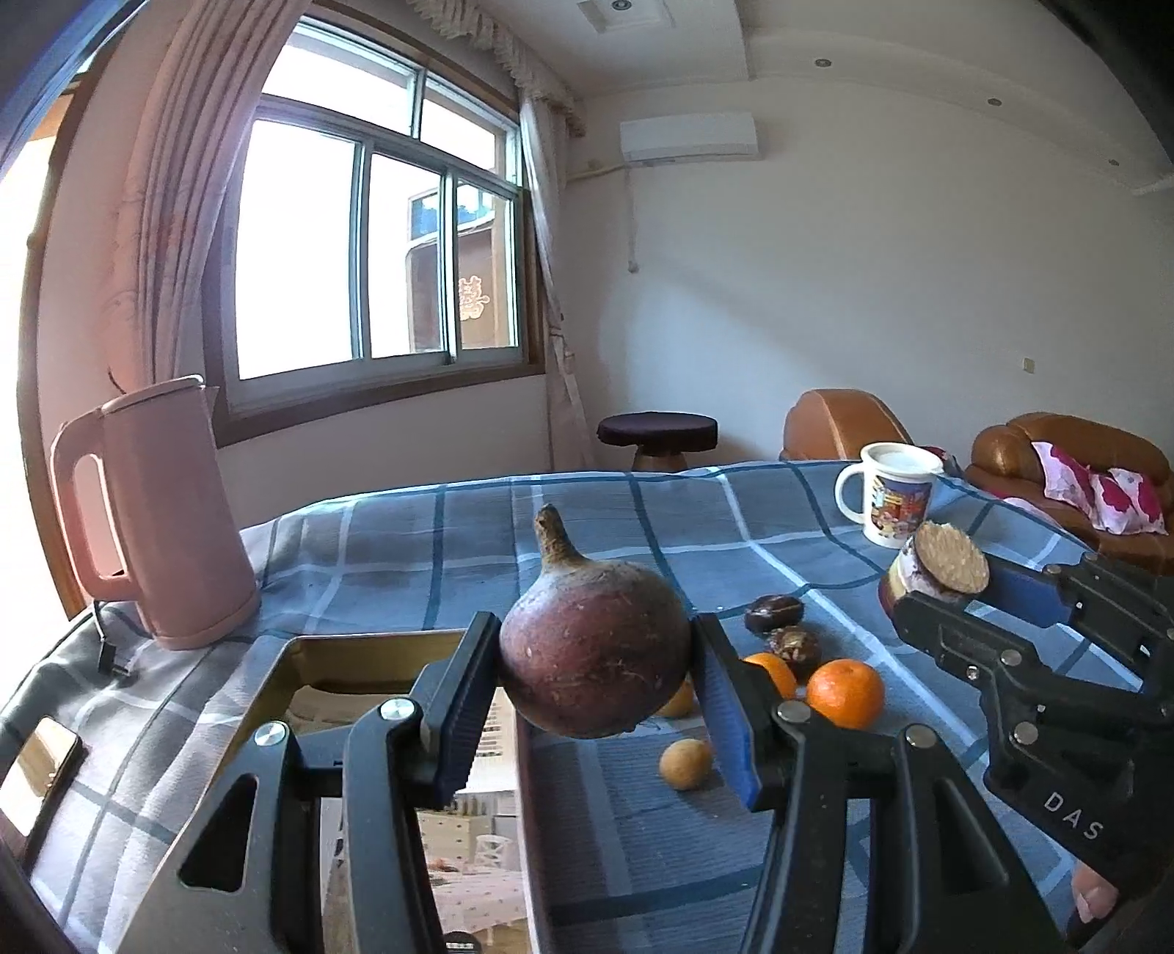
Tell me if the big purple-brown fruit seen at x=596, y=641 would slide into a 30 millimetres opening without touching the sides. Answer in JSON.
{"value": false}
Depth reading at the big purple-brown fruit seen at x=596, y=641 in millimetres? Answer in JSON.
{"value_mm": 92}
